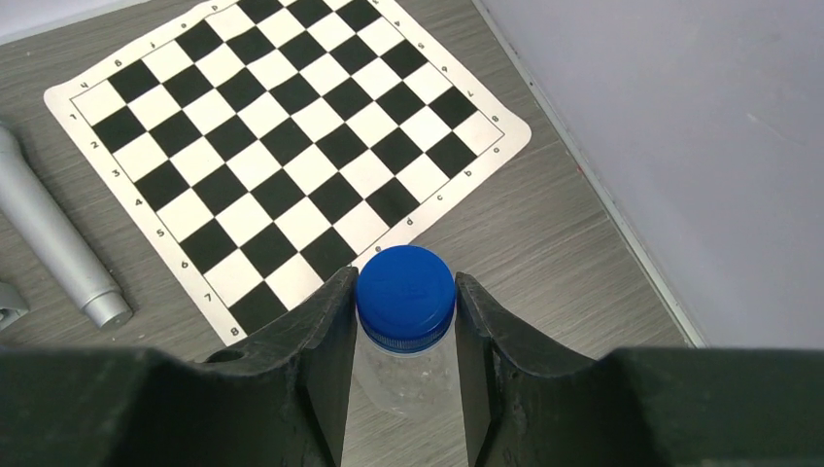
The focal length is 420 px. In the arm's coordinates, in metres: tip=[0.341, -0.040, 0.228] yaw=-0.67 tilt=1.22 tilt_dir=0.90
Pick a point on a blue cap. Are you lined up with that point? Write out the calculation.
Blue cap: at (404, 289)
Going straight down, the gripper lands at: (405, 282)
Error right in the image ≈ -0.001 m
Error up in the image ≈ -0.007 m
Image right, in the arm's axes = (cos(yaw), sin(yaw)) = (cos(-0.67), sin(-0.67)) = (0.784, -0.621)
Image up, in the arm's axes = (-sin(yaw), cos(yaw)) = (0.621, 0.784)
Move = error right * image right + error up * image up = -0.001 * (0.784, -0.621) + (-0.007) * (0.621, 0.784) = (-0.005, -0.005) m
Target = tip + move = (0.341, -0.040) + (-0.005, -0.005) = (0.336, -0.045) m
Distance to move = sqrt((-0.005)^2 + (-0.005)^2) = 0.007 m
Lined up (within 0.02 m)? 0.007 < 0.02, so yes
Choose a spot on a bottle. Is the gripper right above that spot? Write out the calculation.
Bottle: at (398, 378)
Going straight down, the gripper lands at: (405, 282)
Error right in the image ≈ -0.004 m
Error up in the image ≈ -0.032 m
Image right, in the arm's axes = (cos(yaw), sin(yaw)) = (cos(-0.67), sin(-0.67)) = (0.784, -0.621)
Image up, in the arm's axes = (-sin(yaw), cos(yaw)) = (0.621, 0.784)
Move = error right * image right + error up * image up = -0.004 * (0.784, -0.621) + (-0.032) * (0.621, 0.784) = (-0.023, -0.023) m
Target = tip + move = (0.341, -0.040) + (-0.023, -0.023) = (0.318, -0.063) m
Distance to move = sqrt((-0.023)^2 + (-0.023)^2) = 0.033 m
Lined up (within 0.02 m)? 0.033 >= 0.02, so no
